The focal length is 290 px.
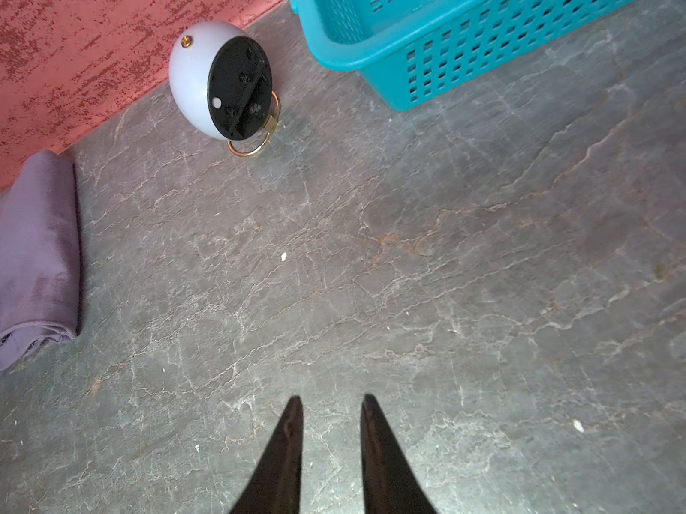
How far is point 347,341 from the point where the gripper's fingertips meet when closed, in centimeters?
14.0

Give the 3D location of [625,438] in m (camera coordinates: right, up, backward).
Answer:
(0.159, -0.096, -0.174)

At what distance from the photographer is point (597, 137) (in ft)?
0.673

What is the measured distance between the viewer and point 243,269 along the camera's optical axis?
11.06 inches

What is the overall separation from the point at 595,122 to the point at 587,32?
68 mm

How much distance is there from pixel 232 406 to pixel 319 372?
0.091 m

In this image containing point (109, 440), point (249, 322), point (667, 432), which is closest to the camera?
point (667, 432)

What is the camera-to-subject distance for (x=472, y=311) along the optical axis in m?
0.210

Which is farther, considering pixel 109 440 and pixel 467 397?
pixel 109 440

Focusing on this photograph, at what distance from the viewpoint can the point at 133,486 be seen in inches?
10.91

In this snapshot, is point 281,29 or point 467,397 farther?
point 281,29

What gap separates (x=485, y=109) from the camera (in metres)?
0.233

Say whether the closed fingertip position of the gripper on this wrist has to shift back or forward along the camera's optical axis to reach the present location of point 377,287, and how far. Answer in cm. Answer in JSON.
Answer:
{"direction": "forward", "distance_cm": 13.9}

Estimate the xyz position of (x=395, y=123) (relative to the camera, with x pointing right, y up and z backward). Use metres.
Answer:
(0.046, 0.110, -0.256)

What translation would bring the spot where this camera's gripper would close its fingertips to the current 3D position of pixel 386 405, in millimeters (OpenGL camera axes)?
(37, -53, -121)

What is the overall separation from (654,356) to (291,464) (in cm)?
21.9

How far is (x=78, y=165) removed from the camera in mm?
418

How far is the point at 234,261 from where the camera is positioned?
28.7cm

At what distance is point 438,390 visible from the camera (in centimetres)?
20.8

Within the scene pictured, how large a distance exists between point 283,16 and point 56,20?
0.861 feet

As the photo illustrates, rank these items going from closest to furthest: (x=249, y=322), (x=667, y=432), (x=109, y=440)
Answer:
(x=667, y=432) → (x=249, y=322) → (x=109, y=440)

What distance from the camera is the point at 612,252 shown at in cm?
19.1

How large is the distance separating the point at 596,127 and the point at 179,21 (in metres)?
0.447

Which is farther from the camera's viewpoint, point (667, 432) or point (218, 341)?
point (218, 341)

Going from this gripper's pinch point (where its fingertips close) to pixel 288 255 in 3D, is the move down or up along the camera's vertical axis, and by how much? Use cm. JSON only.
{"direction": "up", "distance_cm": 5.1}

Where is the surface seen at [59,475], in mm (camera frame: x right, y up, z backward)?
(-322, -232, -313)

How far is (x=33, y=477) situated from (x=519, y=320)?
54.1cm
